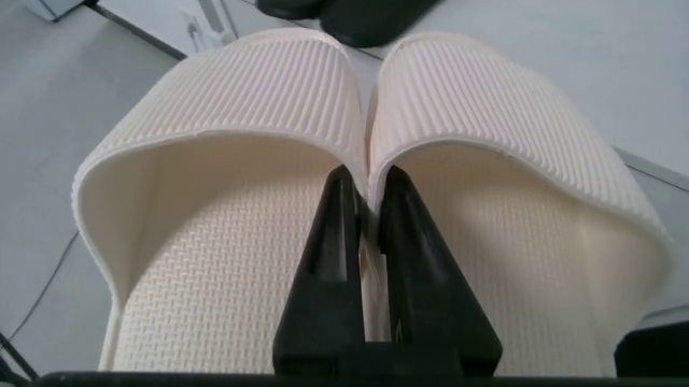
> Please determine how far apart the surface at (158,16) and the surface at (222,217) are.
156.0 centimeters
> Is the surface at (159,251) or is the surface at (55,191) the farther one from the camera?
the surface at (55,191)
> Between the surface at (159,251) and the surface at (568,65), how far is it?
31.4 centimeters
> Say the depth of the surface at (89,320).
115.8 centimeters
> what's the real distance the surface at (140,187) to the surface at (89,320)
132.4 centimeters
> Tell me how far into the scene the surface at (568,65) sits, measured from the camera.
27.4 centimeters
